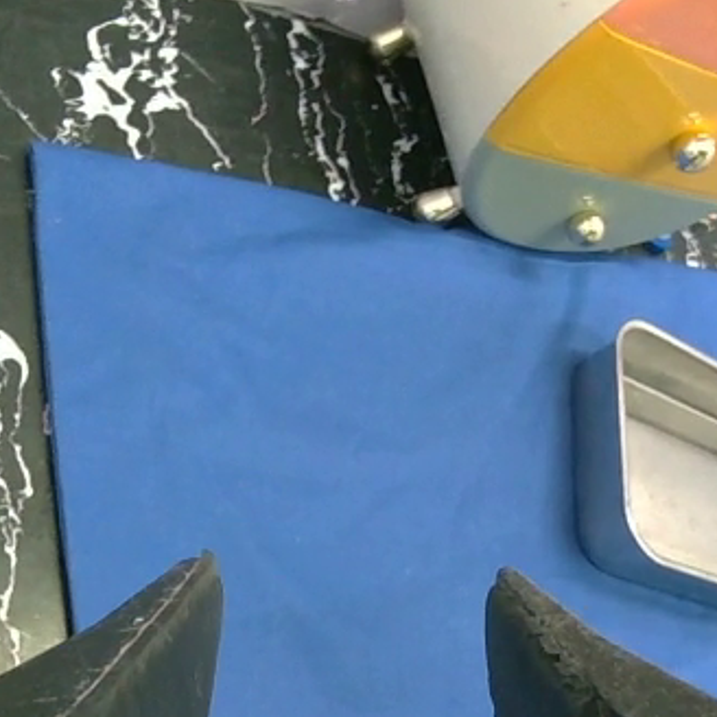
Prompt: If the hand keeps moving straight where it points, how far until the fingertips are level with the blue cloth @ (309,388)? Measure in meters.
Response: 0.229

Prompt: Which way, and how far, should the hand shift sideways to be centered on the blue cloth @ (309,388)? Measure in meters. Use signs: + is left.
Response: 0.024

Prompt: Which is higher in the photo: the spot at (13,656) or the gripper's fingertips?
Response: the gripper's fingertips

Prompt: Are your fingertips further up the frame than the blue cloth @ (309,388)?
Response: no

